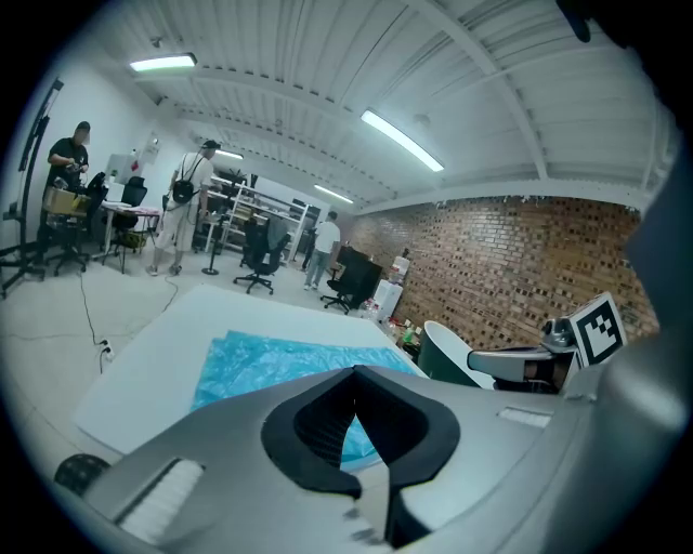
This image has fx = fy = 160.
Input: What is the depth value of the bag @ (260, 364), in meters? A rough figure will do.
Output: 0.30
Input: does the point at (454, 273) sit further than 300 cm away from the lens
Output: no
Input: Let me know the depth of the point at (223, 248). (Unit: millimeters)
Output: 3545
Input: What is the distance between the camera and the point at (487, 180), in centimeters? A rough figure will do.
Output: 163
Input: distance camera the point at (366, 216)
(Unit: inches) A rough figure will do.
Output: 183
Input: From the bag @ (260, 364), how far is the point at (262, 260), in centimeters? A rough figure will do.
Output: 211
